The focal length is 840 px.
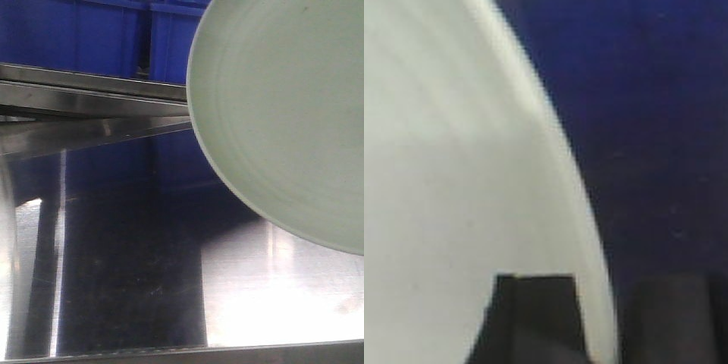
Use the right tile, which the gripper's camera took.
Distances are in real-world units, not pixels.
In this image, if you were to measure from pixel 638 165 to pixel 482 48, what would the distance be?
31.7 cm

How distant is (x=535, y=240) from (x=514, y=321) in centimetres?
3.2

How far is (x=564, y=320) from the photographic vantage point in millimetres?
100

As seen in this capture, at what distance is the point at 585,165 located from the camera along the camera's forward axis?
0.443 meters

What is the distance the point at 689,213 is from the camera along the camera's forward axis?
400mm

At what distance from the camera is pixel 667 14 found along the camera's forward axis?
1.787 ft

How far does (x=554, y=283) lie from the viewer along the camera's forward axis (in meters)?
0.108

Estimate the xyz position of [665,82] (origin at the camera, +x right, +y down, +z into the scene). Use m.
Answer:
(0.069, -0.057, 0.484)

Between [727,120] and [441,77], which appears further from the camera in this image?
[727,120]

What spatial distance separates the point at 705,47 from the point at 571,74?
0.083 meters

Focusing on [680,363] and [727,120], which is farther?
[727,120]

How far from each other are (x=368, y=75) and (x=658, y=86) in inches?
13.75

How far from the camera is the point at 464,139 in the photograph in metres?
0.138

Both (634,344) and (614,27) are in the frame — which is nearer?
(634,344)

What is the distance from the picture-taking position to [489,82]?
0.126 meters

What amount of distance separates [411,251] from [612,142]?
310mm

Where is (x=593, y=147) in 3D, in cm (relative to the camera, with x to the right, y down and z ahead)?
(2.6, -1.8, 45.3)

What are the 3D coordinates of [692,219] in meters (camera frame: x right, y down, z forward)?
(0.069, 0.018, 0.395)

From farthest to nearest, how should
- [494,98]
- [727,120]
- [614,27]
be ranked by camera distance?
[614,27], [727,120], [494,98]

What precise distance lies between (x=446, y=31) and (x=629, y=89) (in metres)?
0.364

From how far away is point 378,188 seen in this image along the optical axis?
15.2 centimetres

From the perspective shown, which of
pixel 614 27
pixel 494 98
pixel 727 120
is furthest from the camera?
pixel 614 27

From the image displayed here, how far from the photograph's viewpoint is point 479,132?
5.28 inches
